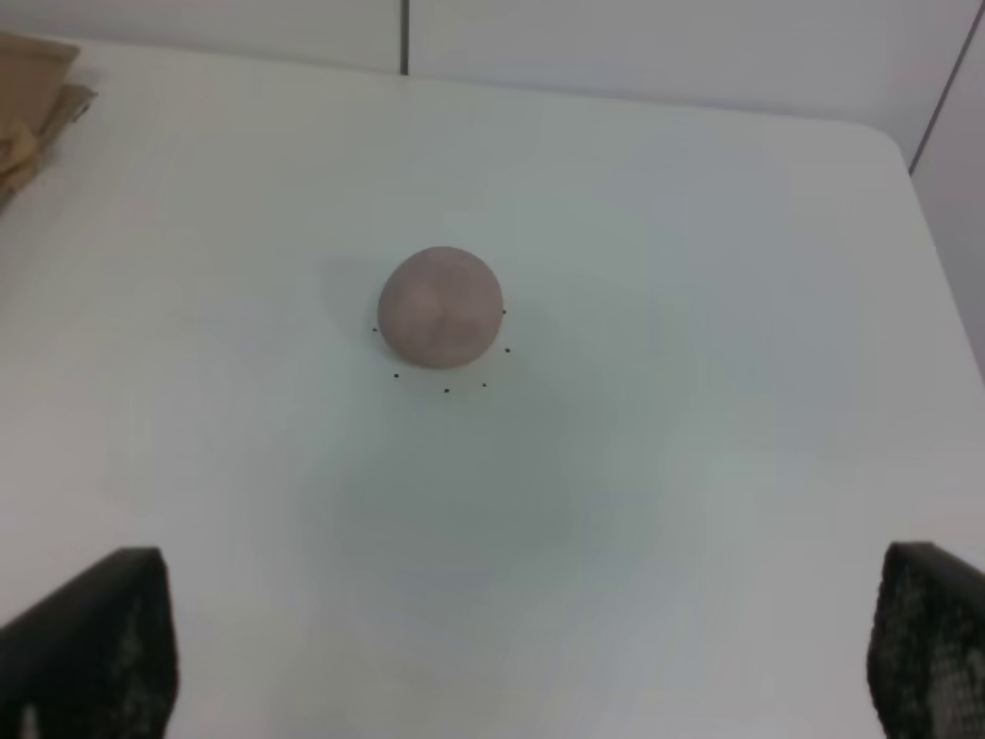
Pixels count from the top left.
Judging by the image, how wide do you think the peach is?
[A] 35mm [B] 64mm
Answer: B
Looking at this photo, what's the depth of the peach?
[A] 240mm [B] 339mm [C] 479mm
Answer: C
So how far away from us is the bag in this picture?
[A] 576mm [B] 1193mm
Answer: A
